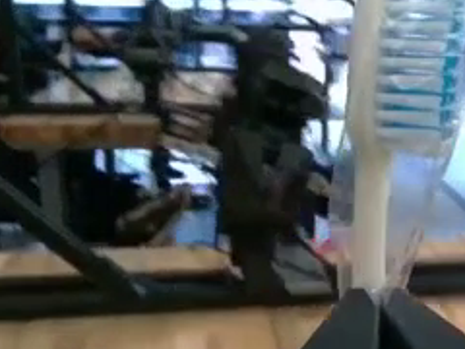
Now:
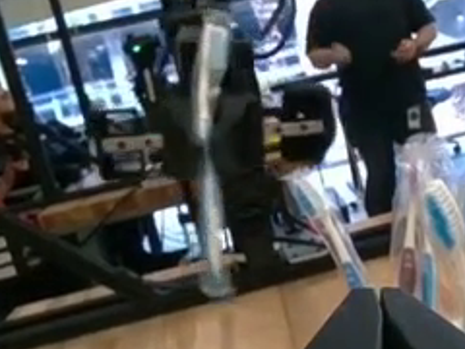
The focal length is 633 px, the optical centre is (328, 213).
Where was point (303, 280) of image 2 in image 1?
[297, 310]
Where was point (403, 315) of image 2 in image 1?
on the gripper
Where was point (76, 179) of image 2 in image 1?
[43, 84]
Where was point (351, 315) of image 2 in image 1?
on the gripper
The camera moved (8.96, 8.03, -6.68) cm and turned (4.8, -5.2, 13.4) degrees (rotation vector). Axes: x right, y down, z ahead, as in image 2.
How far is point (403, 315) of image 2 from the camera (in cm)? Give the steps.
Same point in image 1: it moves with the camera, so can't triangulate
Depth ~ 9.3 cm
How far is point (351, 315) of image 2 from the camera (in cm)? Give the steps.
Same point in image 1: it moves with the camera, so can't triangulate
Depth ~ 9.3 cm
